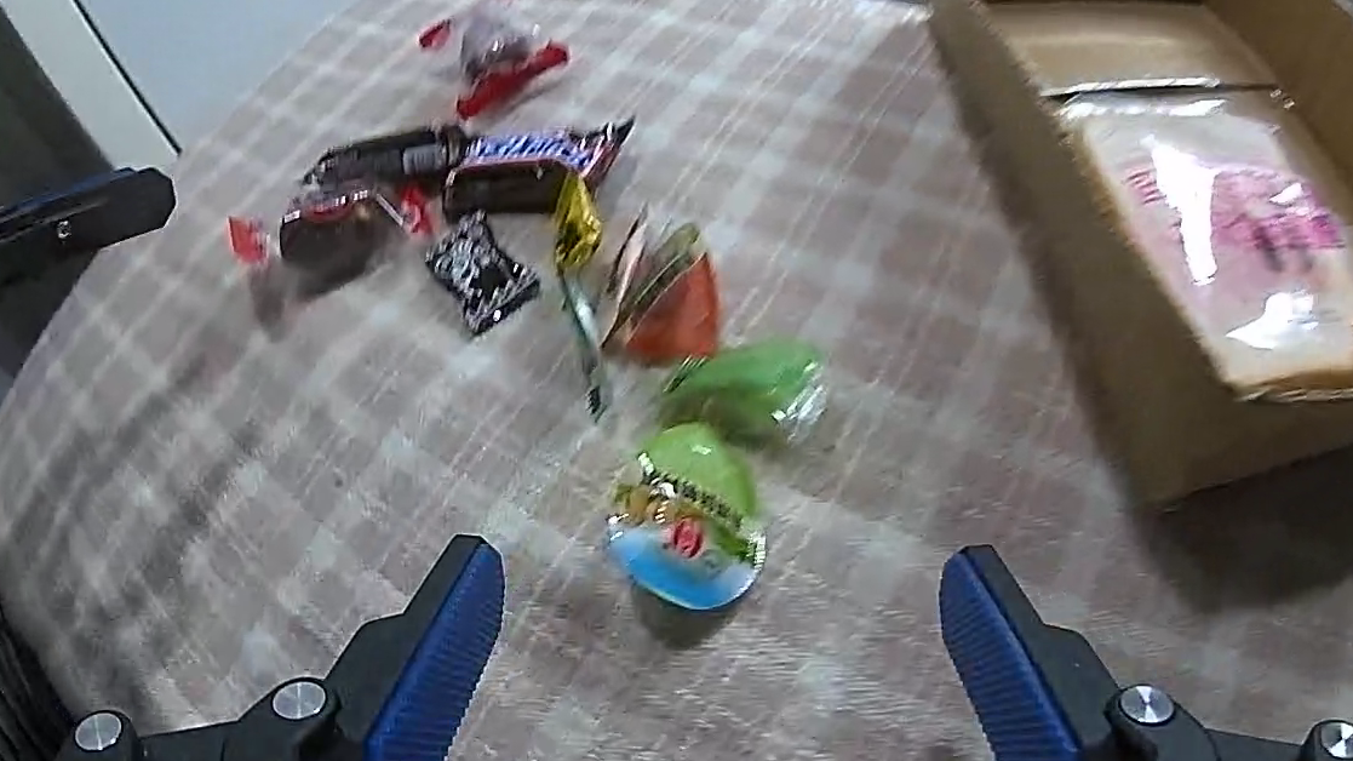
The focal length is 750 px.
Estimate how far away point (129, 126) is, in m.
0.33
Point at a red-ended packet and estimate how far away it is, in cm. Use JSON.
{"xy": [500, 59], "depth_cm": 29.9}
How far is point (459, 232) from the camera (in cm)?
26.3
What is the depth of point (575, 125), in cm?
29.5
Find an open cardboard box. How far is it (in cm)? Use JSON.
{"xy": [1317, 428], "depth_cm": 12.8}
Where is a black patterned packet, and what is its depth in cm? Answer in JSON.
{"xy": [481, 276], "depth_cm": 24.7}
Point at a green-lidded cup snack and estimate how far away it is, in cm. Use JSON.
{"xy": [694, 526], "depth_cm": 17.2}
